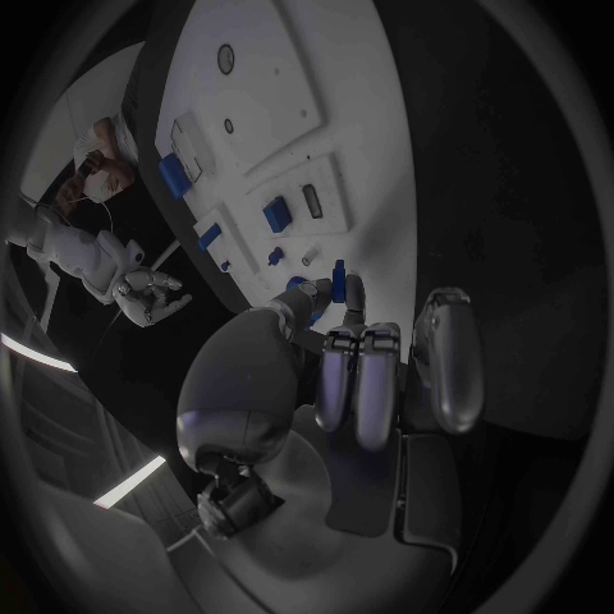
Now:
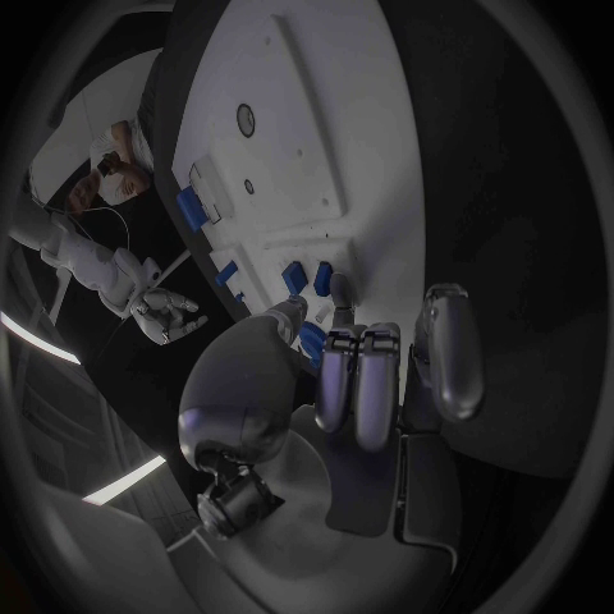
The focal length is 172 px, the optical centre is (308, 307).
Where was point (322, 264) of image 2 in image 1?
[305, 188]
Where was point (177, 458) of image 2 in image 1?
[176, 457]
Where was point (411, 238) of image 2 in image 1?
[397, 137]
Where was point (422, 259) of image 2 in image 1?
[412, 158]
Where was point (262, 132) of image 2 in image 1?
[241, 63]
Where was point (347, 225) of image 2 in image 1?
[328, 139]
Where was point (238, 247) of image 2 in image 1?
[220, 206]
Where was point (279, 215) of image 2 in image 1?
[259, 147]
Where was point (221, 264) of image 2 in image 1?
[204, 228]
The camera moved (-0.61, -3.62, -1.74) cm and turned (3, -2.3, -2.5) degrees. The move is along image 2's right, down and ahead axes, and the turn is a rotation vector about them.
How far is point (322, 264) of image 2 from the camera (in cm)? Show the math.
Match in image 1: (305, 188)
Lens distortion: too large to triangulate
Depth: about 13.7 cm
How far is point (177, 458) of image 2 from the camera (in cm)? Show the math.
Match in image 1: (176, 457)
Lens distortion: too large to triangulate
Depth: about 100.3 cm
